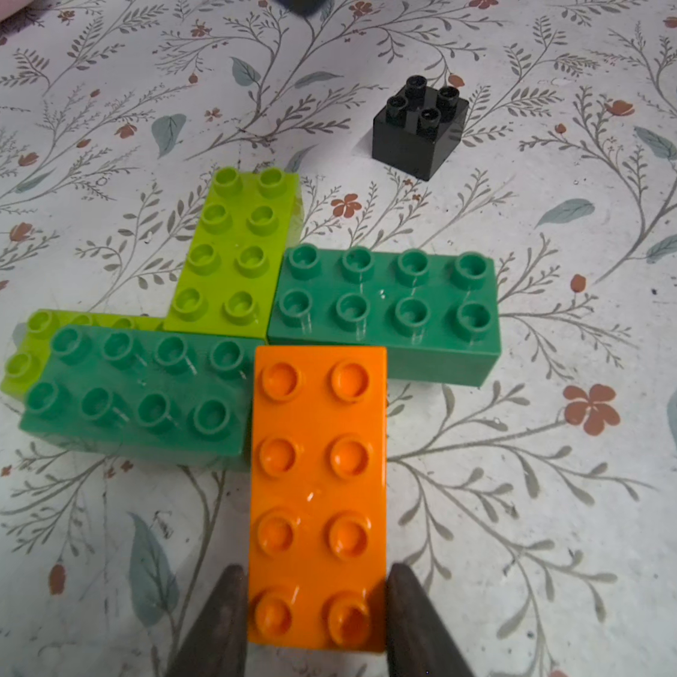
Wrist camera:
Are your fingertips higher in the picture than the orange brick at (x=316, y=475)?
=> No.
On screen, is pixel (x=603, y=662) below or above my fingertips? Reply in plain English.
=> In the frame, pixel (x=603, y=662) is below the fingertips.
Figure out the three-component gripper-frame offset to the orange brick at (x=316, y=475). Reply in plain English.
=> In gripper coordinates, the offset from the fingertips to the orange brick at (x=316, y=475) is 0.00 m left, 0.03 m up and 0.00 m forward.
